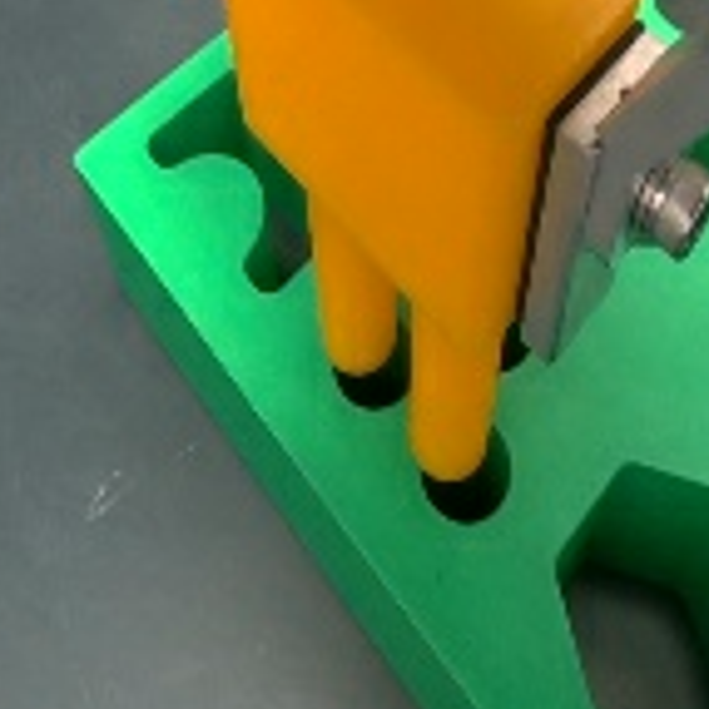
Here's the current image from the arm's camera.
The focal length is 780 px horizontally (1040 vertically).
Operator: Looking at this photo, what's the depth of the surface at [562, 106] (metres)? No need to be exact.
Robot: approximately 0.11 metres
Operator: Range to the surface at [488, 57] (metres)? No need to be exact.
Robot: approximately 0.11 metres
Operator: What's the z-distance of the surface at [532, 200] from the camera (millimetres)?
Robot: approximately 122 millimetres
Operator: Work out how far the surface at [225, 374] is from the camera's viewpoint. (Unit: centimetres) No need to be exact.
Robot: approximately 20 centimetres
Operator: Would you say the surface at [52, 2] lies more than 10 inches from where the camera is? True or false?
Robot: true
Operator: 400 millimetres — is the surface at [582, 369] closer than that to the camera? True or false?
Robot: true
